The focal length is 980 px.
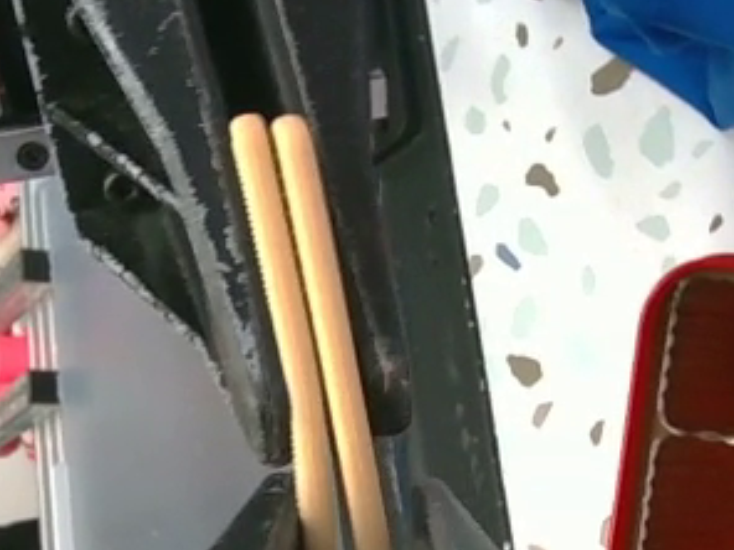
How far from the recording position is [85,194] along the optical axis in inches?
6.95

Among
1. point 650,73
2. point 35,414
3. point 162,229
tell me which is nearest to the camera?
point 162,229

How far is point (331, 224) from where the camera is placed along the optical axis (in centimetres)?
13.0

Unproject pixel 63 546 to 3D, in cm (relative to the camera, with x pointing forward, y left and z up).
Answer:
(80.8, 25.8, -23.0)

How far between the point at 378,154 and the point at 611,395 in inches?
6.76

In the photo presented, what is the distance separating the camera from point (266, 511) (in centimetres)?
12.5

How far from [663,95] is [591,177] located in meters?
0.040

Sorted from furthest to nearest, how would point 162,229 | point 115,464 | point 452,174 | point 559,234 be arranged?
point 115,464 → point 452,174 → point 559,234 → point 162,229

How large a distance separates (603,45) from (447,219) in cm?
10.5

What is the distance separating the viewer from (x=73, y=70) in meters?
0.168

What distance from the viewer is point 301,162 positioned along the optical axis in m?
0.124

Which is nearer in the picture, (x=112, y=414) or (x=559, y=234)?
(x=559, y=234)

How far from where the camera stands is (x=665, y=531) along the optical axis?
0.888 ft

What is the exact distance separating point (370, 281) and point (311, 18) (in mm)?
38

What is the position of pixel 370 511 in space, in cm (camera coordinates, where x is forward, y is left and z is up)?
(12.0, 0.0, -3.0)

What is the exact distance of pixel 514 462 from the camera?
0.383 metres

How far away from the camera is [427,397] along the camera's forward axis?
0.427 m

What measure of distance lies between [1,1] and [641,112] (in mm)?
234

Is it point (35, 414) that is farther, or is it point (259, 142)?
point (35, 414)

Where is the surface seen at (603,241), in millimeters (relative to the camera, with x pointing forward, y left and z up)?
(356, -86, 12)

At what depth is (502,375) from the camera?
39.3 cm

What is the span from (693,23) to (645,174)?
114 mm

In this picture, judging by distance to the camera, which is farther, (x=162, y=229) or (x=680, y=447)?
(x=680, y=447)
